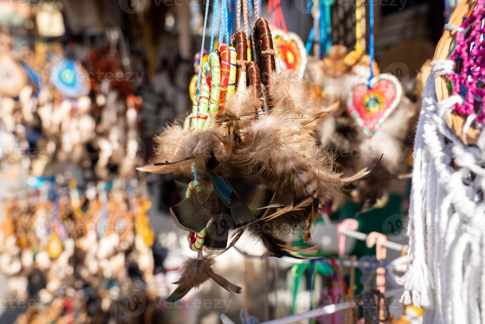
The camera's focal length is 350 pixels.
[request] If I'm looking through this camera, how far away is the point at [380, 182]?
[reply] ~0.472m.
[request] Distance, the woven heart ornament near [374, 101] to the leather wrapped stick near [266, 48]?
[reply] ~0.211m.
[request] the depth at the woven heart ornament near [374, 101]?
[reply] ~0.462m.
[request] Depth of the leather wrapped stick near [266, 48] from the viewer?
[reply] ~0.318m.
[request] How far does the green wrapped stick near [214, 84] lie from the point of view of this shot?
[reply] ~0.302m.
[request] Depth reading at the metal rod near [364, 238]?
[reply] ~0.560m.
